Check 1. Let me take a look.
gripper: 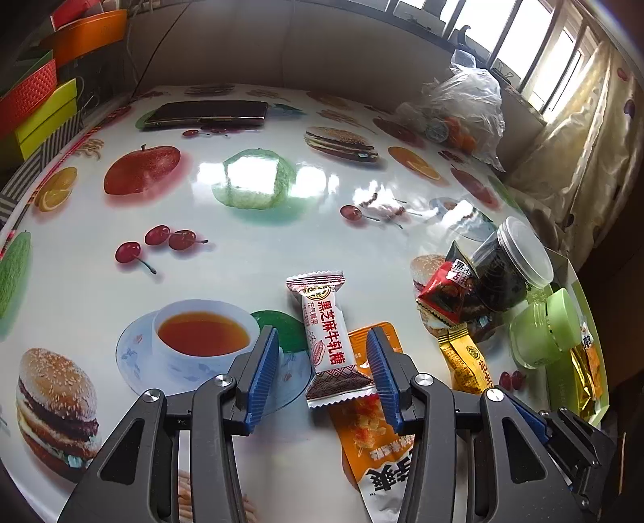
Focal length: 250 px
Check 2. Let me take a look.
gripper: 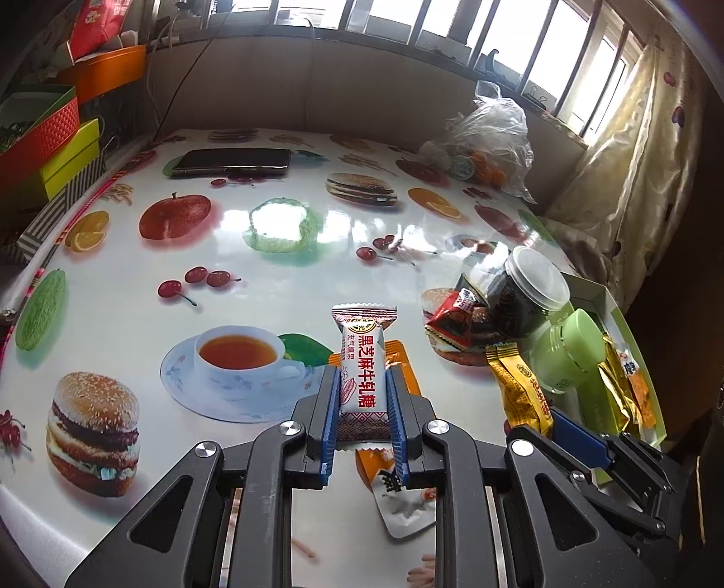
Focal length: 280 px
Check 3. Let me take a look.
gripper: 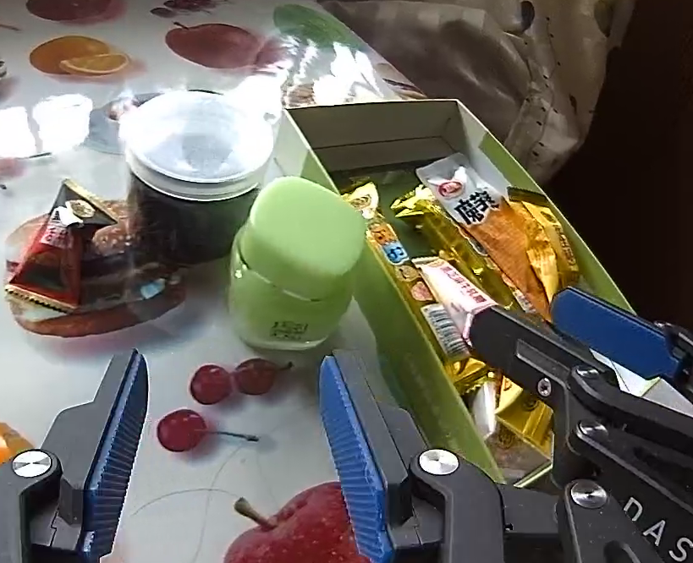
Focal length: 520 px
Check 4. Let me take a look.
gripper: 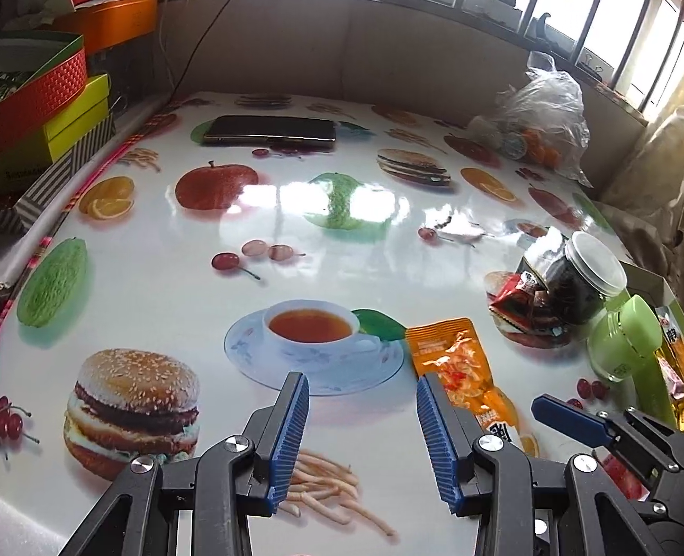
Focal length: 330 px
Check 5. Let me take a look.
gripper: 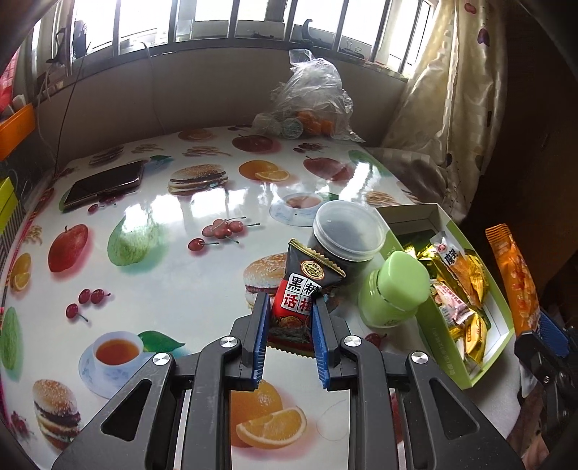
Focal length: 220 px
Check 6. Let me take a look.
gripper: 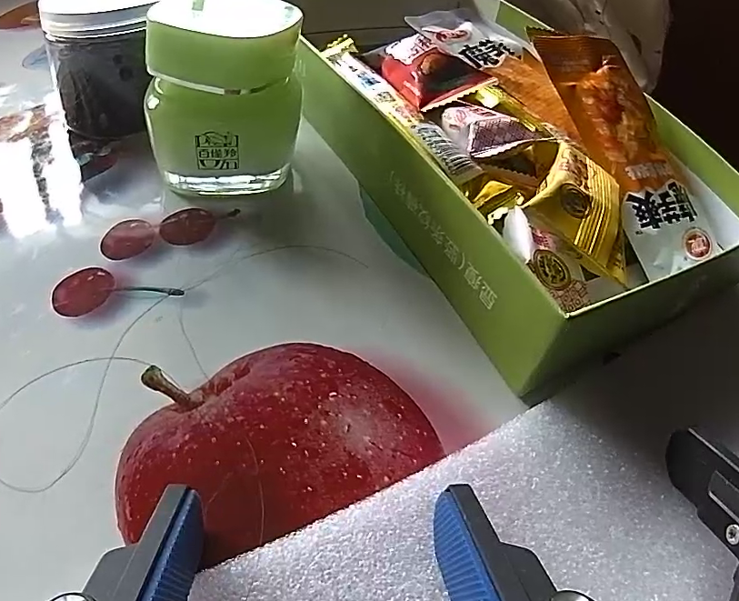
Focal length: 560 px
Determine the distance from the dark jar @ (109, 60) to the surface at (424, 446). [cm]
18

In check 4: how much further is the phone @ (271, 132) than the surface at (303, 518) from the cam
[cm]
24

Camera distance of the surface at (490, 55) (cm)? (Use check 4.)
46

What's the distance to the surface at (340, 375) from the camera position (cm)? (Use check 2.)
12

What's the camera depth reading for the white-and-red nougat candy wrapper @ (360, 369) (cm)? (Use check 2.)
12

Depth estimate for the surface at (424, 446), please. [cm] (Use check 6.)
14

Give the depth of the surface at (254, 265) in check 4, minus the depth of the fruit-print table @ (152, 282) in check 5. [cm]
4

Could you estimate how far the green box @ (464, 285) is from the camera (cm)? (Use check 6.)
17

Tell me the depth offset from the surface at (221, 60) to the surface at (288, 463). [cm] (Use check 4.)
-37

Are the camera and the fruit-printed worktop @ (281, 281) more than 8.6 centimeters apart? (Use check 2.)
Yes

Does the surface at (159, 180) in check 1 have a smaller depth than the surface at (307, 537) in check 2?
No

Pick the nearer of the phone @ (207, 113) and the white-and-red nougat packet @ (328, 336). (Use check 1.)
white-and-red nougat packet

